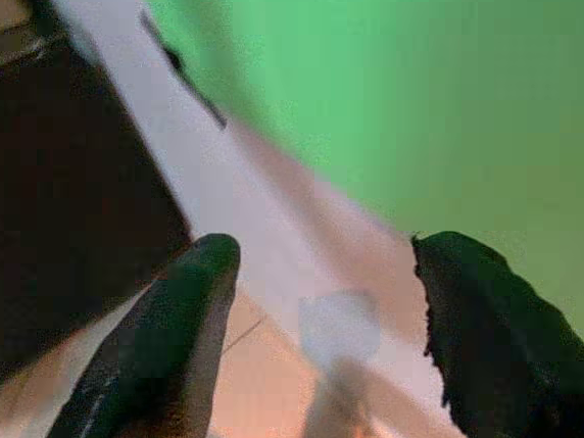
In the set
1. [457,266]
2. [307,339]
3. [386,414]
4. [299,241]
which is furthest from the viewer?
[307,339]

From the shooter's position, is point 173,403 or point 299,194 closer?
point 173,403

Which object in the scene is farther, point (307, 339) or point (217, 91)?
point (307, 339)

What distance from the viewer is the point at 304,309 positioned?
1.897 ft

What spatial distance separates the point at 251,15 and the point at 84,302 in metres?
0.832

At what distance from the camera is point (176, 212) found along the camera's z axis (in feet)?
2.887

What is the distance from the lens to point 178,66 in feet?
1.182

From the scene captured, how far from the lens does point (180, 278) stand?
0.246ft

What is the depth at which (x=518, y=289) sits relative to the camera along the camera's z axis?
0.072 metres

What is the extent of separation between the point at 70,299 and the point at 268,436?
49.4 cm

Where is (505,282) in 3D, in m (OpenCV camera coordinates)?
(0.039, 0.012, 0.074)

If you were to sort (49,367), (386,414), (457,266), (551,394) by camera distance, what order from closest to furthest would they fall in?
(551,394)
(457,266)
(386,414)
(49,367)

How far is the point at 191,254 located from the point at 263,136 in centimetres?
22.9

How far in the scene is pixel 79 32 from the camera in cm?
58.9

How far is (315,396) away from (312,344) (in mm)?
104

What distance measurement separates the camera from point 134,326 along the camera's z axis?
0.065 m

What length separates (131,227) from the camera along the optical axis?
2.763 ft

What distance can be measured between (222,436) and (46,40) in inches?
26.30

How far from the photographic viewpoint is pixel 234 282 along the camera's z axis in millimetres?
97

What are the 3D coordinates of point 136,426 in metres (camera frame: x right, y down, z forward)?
(-0.021, 0.028, 0.056)

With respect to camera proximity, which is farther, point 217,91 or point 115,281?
point 115,281

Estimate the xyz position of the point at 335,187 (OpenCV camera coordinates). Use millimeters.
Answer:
(28, -20, 260)

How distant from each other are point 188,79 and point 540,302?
0.351m
